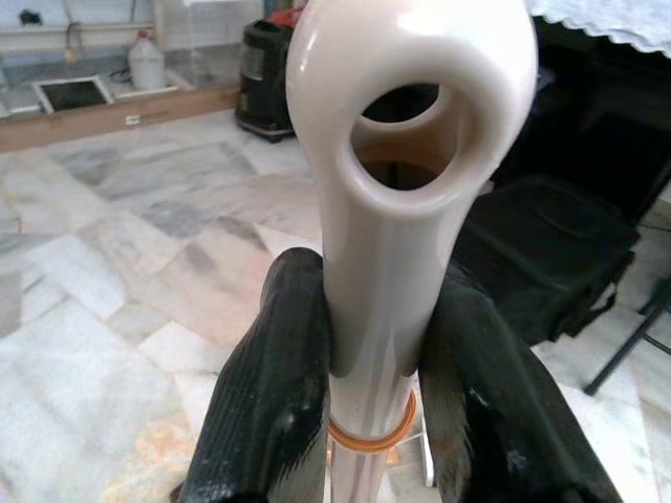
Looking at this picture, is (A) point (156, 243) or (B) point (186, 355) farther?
(A) point (156, 243)

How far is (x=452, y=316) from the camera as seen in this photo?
7.5 centimetres

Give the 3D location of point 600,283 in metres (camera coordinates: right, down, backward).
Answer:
(0.612, 0.081, -1.014)

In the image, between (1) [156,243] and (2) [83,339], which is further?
(1) [156,243]

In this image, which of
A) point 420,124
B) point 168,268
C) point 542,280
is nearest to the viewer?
point 420,124

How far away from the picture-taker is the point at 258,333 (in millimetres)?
68

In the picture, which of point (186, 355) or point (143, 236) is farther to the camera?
point (143, 236)

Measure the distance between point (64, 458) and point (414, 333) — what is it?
35.90 inches

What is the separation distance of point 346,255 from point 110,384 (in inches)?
37.71

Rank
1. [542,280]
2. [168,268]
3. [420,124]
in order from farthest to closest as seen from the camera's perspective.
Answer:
[168,268]
[542,280]
[420,124]

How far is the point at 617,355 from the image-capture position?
97.3 cm

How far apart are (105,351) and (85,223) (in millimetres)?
460

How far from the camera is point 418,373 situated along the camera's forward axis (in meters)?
0.094

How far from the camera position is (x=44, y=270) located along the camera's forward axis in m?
1.051

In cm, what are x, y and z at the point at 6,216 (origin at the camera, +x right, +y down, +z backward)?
(-92.3, -9.0, -117.8)

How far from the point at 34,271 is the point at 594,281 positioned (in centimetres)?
132.8

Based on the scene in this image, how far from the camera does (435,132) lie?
0.064 metres

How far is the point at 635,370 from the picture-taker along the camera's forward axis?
1.073 meters

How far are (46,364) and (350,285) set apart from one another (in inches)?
40.68

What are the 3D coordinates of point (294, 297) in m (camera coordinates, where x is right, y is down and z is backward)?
(-0.008, 0.008, -0.075)

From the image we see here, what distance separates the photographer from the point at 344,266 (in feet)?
0.226

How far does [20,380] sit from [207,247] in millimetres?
504

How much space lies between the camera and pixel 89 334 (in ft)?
3.063
